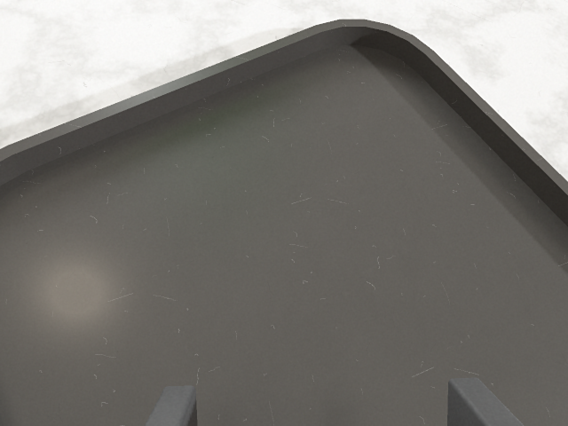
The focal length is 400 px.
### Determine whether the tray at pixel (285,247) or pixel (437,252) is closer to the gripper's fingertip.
the tray at pixel (285,247)

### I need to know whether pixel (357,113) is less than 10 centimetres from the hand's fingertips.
nope

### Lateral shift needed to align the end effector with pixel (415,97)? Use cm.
right: 7.5 centimetres

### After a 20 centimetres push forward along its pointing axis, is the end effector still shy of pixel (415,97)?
nope

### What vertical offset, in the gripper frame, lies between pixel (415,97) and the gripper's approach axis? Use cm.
up: 10.8 centimetres

